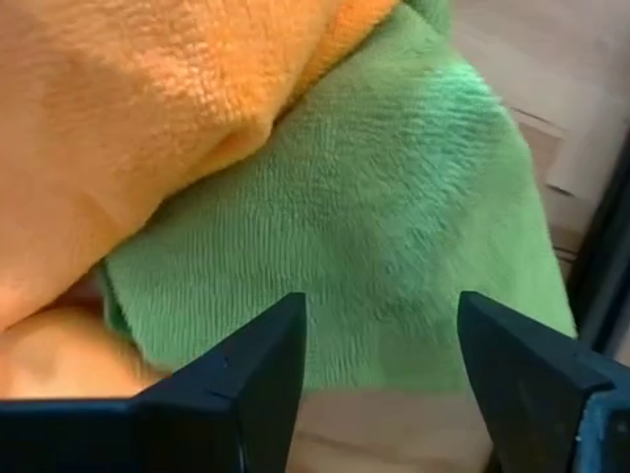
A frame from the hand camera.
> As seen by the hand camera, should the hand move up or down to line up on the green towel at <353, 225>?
up
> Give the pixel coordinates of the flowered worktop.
flowered worktop not found
